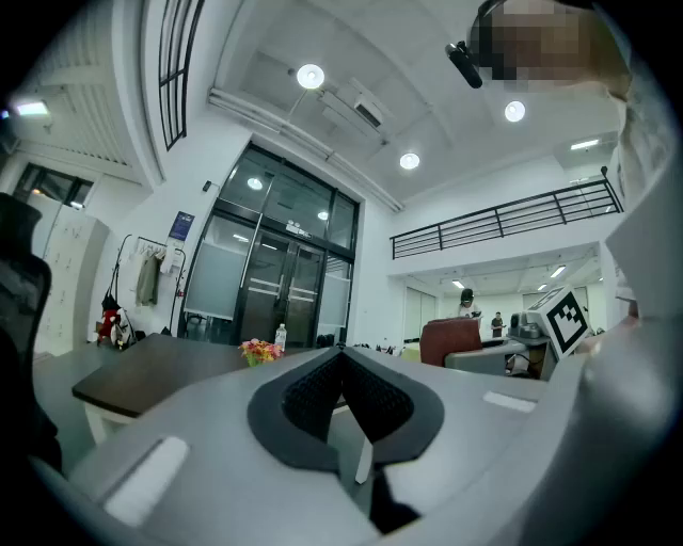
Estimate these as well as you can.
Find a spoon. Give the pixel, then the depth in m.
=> I don't see a spoon.
Give the depth of the bottle relative to the camera.
=> 1.03 metres
Distance, the spot at [383, 205] to the spot at [242, 363]?
=> 5.41 metres
Is it the spot at [329, 234] or the spot at [348, 198] that's farther from the camera?
=> the spot at [348, 198]
